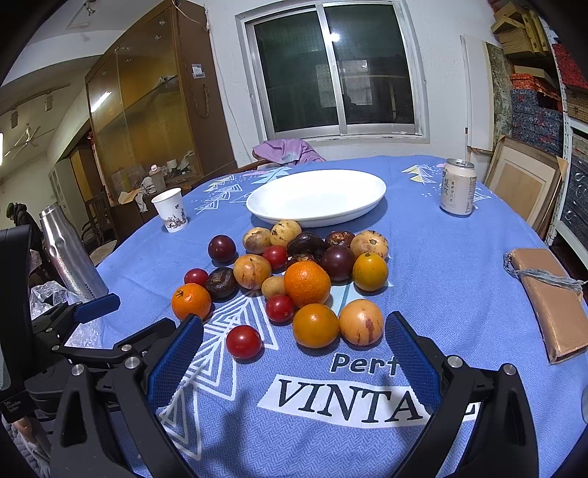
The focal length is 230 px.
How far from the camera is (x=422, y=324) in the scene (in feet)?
0.58

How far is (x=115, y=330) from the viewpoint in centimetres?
22.3

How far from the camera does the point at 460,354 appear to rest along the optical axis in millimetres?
139

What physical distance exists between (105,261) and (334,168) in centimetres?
64.9

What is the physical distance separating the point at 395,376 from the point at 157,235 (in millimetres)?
524

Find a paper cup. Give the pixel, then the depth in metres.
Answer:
(170, 215), 0.436 metres

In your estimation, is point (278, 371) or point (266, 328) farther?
point (266, 328)

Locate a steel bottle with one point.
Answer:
(70, 250)

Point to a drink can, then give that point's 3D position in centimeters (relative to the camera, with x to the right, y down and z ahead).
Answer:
[458,187], at (26.6, -10.3, 29.0)

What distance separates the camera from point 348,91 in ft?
4.07

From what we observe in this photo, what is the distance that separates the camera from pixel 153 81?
3.061ft

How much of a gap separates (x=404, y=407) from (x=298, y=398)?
0.08 metres

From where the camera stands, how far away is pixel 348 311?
17.8 cm

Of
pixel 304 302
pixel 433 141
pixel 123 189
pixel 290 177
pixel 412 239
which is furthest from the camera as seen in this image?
pixel 123 189

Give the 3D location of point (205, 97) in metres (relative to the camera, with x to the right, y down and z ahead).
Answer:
(-0.588, -0.996, 1.139)

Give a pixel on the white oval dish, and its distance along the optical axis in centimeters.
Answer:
(315,198), 44.3 centimeters

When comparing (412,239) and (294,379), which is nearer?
(294,379)

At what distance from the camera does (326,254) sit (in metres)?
0.24

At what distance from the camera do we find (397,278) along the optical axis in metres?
0.23

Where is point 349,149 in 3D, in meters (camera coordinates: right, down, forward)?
(0.364, -0.685, 1.388)

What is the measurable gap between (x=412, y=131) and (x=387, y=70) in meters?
0.48

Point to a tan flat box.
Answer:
[551, 309]
